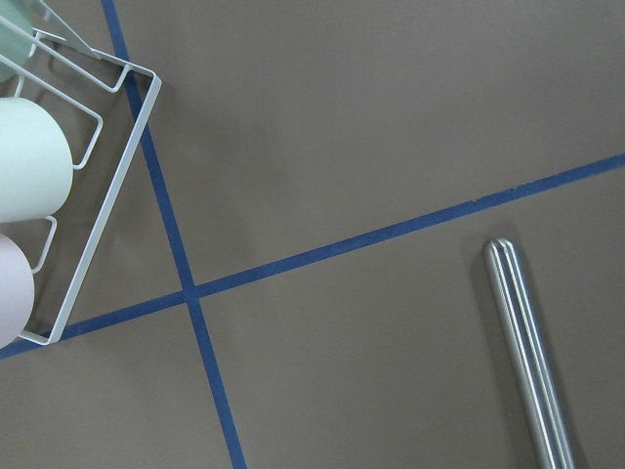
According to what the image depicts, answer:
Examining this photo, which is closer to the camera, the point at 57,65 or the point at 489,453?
the point at 489,453

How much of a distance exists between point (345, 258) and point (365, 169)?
0.07 meters

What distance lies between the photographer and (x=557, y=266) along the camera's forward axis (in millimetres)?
351

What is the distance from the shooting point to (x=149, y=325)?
354mm

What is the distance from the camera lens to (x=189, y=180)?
0.36 metres

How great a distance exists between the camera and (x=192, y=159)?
1.188ft

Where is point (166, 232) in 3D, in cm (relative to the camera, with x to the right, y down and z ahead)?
(-11.6, -0.4, 35.9)

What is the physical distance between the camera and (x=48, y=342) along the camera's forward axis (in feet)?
1.14

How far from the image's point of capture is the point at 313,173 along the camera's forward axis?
360 mm

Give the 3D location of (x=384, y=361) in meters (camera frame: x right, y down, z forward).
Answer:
(0.055, 0.095, 0.348)

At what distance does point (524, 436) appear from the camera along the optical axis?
0.34m

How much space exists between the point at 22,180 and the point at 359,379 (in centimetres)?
26.0

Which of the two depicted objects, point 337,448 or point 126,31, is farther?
point 126,31

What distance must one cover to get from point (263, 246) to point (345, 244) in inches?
2.53

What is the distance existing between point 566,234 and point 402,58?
189mm

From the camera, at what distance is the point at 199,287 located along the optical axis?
355 mm

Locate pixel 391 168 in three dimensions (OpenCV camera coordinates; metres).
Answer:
(0.062, -0.054, 0.359)

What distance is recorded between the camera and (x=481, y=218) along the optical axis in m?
0.35

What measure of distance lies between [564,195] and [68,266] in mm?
393

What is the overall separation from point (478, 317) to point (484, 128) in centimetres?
14.8
